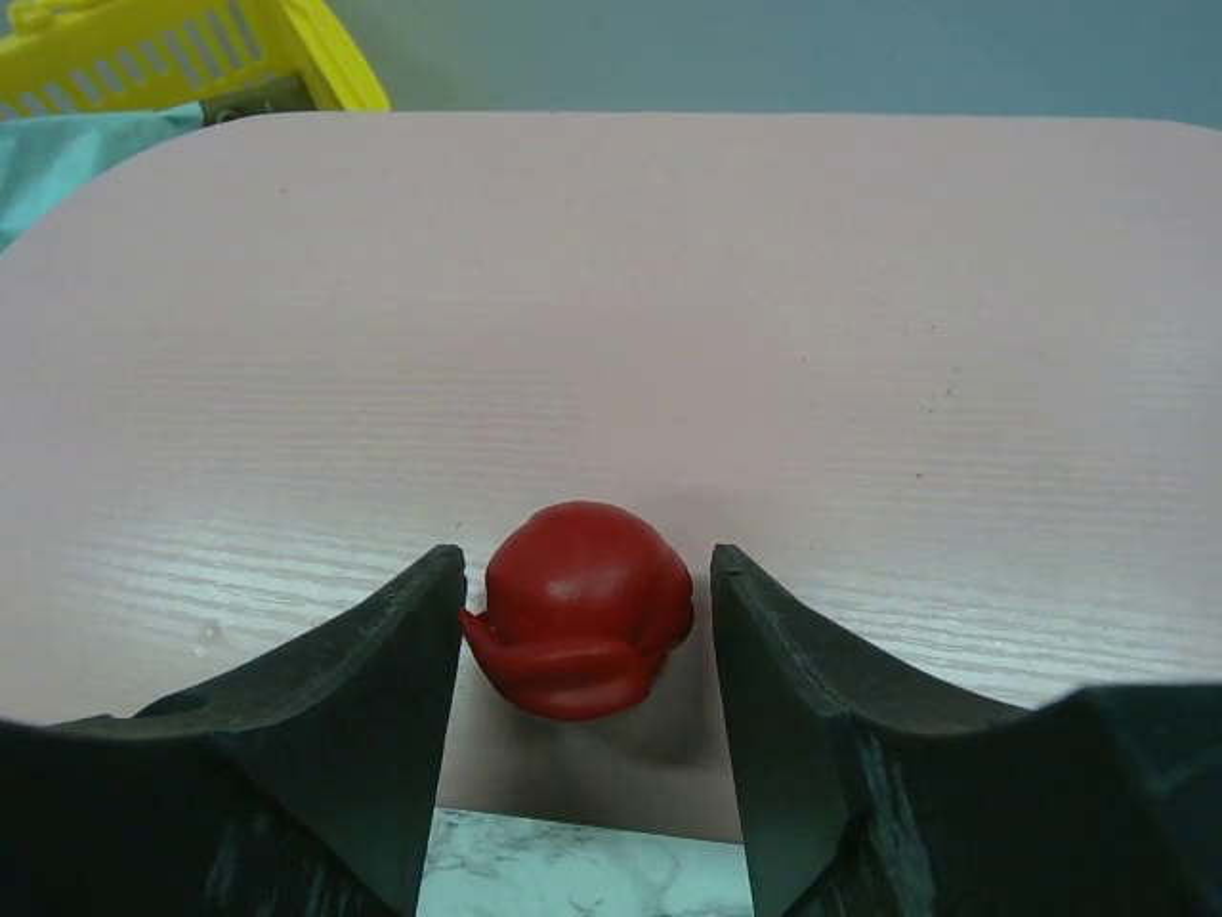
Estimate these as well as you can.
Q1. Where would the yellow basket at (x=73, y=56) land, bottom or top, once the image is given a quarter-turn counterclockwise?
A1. Bottom.

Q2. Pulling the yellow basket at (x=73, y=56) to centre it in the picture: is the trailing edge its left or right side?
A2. Left.

